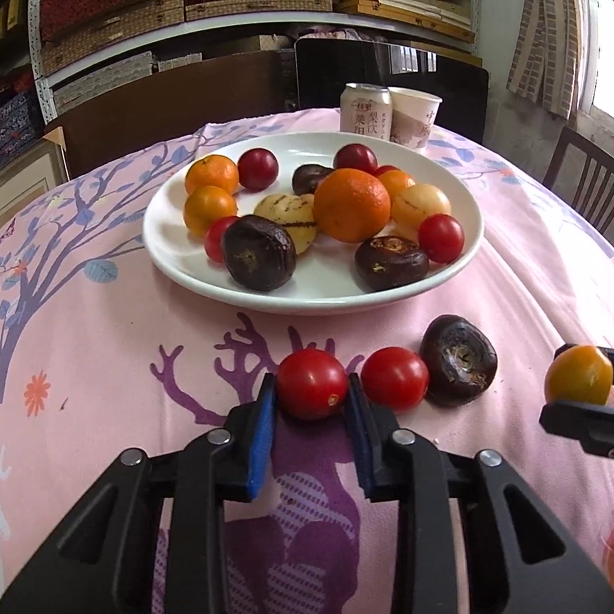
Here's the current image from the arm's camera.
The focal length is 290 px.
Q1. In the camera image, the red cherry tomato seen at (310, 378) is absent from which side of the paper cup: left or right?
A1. Right.

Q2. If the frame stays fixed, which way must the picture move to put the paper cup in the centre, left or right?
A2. Left.

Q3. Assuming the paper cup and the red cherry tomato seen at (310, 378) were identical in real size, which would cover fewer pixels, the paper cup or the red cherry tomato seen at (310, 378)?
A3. The paper cup.

